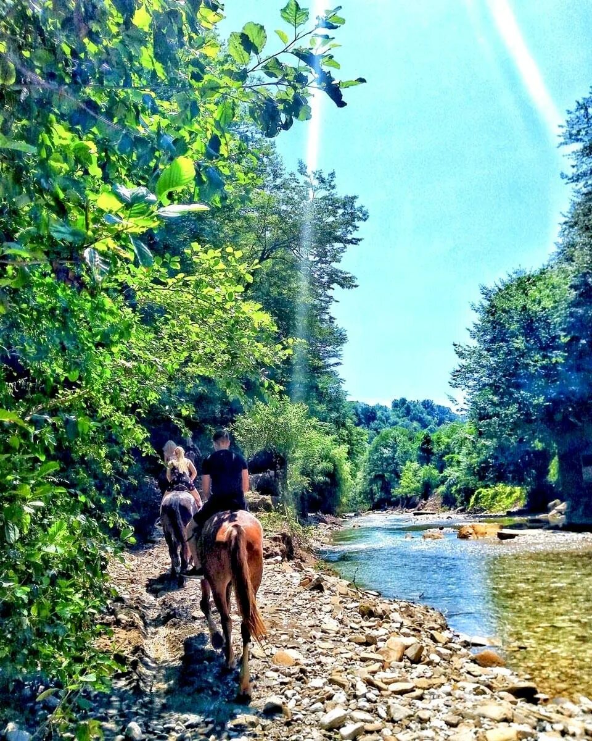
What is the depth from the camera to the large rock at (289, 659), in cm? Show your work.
Opposite edges: (271, 658), (303, 658)
Actual span across the view ≈ 34.1 cm
Span in the image = 303 - 271 = 32 px
Focal length ≈ 530 px
Distance from the camera = focal length × actual span / span in the image = 530 × 34.1 / 32 = 564.8 cm
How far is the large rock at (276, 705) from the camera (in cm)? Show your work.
Opposite edges: (262, 710), (287, 710)
Actual span across the view ≈ 21.7 cm
Span in the image = 287 - 262 = 25 px
Distance from the camera = focal length × actual span / span in the image = 530 × 21.7 / 25 = 460.0 cm
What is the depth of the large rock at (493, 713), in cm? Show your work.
Opposite edges: (475, 708), (512, 719)
Actual span across the view ≈ 33.0 cm
Span in the image = √((512 - 475)² + (719 - 708)²) = 39 px
Distance from the camera = focal length × actual span / span in the image = 530 × 33.0 / 39 = 448.5 cm
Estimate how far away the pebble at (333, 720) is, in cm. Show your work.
Opposite edges: (320, 727), (346, 711)
Actual span across the view ≈ 24.5 cm
Span in the image = √((346 - 320)² + (727 - 711)²) = 31 px
Distance from the camera = focal length × actual span / span in the image = 530 × 24.5 / 31 = 418.9 cm
